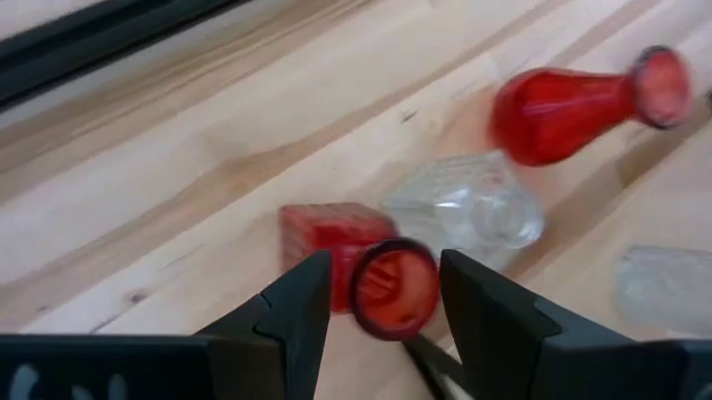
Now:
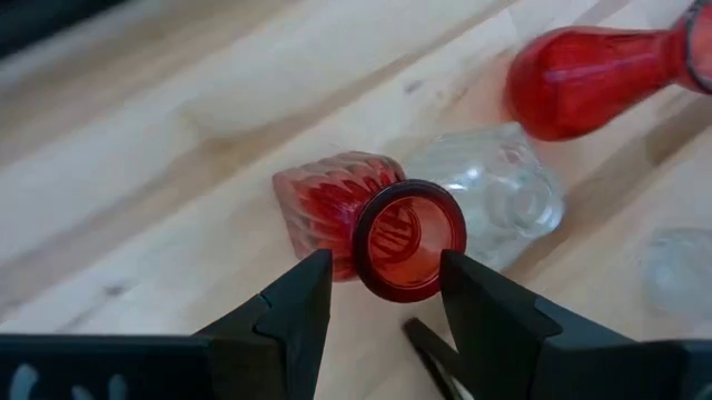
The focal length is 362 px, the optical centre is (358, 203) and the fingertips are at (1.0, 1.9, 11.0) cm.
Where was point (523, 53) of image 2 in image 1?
[504, 89]
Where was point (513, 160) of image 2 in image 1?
[497, 182]
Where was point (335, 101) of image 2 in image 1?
[340, 128]
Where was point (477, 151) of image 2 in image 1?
[465, 175]
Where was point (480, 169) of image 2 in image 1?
[467, 190]
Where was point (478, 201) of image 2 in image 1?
[467, 218]
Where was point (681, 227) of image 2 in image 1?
[647, 243]
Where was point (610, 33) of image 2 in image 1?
[577, 75]
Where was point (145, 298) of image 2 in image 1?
[159, 307]
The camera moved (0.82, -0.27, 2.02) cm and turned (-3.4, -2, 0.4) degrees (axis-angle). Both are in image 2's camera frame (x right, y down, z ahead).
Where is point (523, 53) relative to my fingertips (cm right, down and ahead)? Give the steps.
Match in image 1: (504, 89)
Lens distortion: small
Corrected for the turn = (504, 89) rotated by (3.4, 2, -0.4) degrees = (521, 62)
Parallax in y = 62 − 53 = 9 px, too small to triangulate
Depth by eye ≈ 21.9 cm
Right of the camera ≈ 10.1 cm
Down from the camera ≈ -9.2 cm
Offset = (right, down, depth) − fingertips = (10.1, -9.2, 21.9) − (1.0, 1.9, 11.0) = (9.1, -11.1, 10.9) cm
Between the fingers? no
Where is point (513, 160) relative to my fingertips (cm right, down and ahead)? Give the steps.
Match in image 1: (497, 182)
Lens distortion: small
Corrected for the turn = (497, 182) rotated by (3.4, 2, -0.4) degrees = (512, 159)
Parallax in x = 512 − 513 = -1 px, too small to triangulate
Depth by eye ≈ 15.7 cm
Right of the camera = (x − centre x) × depth / focal length = (513 − 358) × 15.7 / 362 = 6.7 cm
Down from the camera = (y − centre y) × depth / focal length = (160 − 203) × 15.7 / 362 = -1.9 cm
Offset = (right, down, depth) − fingertips = (6.7, -1.9, 15.7) − (1.0, 1.9, 11.0) = (5.7, -3.8, 4.7) cm
Between the fingers? no
